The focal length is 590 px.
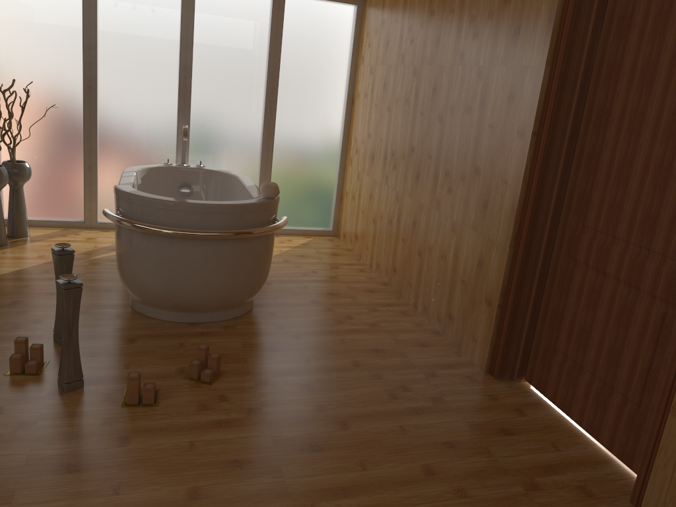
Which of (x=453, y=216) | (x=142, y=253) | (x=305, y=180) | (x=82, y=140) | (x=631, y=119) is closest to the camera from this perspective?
(x=631, y=119)

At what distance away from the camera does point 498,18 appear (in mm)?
2903

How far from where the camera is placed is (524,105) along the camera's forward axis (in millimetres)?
2687

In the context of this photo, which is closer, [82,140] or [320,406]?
[320,406]

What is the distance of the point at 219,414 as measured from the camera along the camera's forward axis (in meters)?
2.33

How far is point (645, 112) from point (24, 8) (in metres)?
4.08

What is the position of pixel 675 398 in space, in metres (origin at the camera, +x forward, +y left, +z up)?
(1.89, -1.09, -0.47)

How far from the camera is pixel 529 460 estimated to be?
89.3 inches

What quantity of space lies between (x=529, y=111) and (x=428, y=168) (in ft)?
3.30

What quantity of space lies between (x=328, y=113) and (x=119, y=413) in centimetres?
337

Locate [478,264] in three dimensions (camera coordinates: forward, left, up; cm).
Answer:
(303, -73, -6)

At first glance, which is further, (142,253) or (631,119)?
(142,253)

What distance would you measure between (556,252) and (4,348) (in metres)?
2.55

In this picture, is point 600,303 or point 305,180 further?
point 305,180

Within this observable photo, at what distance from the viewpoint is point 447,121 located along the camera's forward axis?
11.1 ft

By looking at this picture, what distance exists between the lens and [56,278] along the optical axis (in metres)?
2.69

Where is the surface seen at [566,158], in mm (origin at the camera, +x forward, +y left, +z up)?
(2593, -1010, 420)

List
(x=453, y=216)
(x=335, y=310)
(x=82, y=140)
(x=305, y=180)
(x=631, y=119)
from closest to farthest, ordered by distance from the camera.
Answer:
(x=631, y=119)
(x=453, y=216)
(x=335, y=310)
(x=82, y=140)
(x=305, y=180)

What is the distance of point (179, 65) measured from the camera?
14.8 feet

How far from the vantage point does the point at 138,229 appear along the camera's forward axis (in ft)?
9.16

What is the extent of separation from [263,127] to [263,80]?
0.37 metres

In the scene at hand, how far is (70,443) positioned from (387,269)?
2.54m

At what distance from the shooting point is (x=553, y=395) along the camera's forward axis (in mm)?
2683
